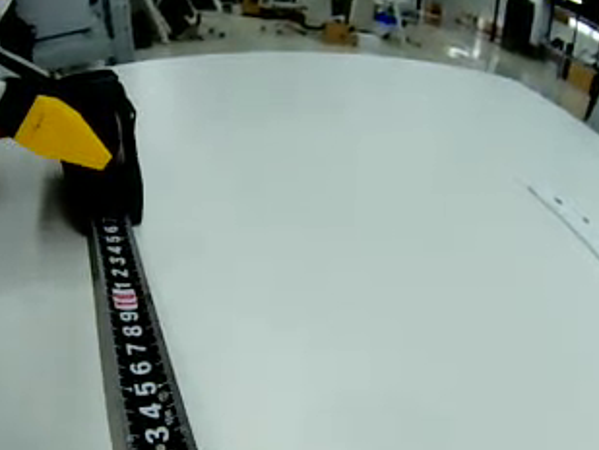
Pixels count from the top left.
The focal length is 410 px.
Operator: I want to know how far the case seen at (103, 173) is from the camera. In millimetres, please.
Robot: About 207mm.
Operator: depth of the point at (82, 435)
In millimetres, please.
Robot: About 121mm.
Operator: Measure the straight-line distance from the case seen at (103, 173) to the point at (156, 84). In millimetres, please.
Robot: About 285mm.
